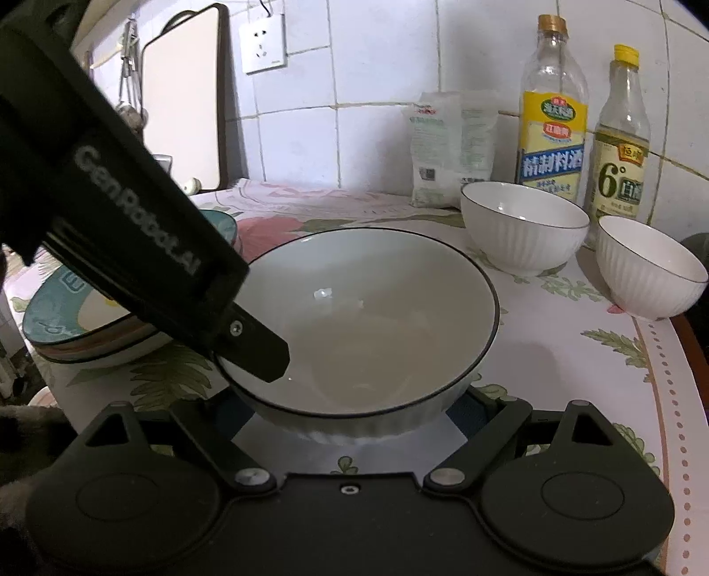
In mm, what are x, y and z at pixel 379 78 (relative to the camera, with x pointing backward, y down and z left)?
(-368, -310, -41)

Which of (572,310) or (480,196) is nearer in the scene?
(572,310)

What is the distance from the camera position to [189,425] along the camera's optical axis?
0.071 meters

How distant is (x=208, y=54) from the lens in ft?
1.338

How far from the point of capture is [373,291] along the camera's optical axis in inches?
6.54

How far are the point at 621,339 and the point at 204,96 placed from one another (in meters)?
0.659

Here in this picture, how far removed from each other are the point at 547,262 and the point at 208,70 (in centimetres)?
58.1

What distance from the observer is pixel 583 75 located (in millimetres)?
224

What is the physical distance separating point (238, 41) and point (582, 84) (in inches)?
20.40

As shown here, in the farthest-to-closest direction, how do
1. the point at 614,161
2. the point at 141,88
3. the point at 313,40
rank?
the point at 141,88 → the point at 313,40 → the point at 614,161

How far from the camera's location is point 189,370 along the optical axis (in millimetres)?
187

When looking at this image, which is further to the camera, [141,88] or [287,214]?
[141,88]

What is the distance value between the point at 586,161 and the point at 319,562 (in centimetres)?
43.8

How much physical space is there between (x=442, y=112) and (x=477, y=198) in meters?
0.141

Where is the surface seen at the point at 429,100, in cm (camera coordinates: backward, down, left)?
(-34.2, -25.5, -9.9)

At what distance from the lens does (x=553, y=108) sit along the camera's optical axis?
24.6cm

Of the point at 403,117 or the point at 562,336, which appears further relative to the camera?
the point at 403,117

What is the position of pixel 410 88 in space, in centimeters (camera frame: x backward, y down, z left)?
(-36.0, -28.8, -8.1)

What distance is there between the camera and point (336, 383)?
0.137m

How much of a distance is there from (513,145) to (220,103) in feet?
1.519

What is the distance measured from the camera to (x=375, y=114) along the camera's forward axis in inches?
15.84

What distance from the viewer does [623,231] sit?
0.755 ft

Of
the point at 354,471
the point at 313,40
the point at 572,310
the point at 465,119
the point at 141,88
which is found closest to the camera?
the point at 354,471
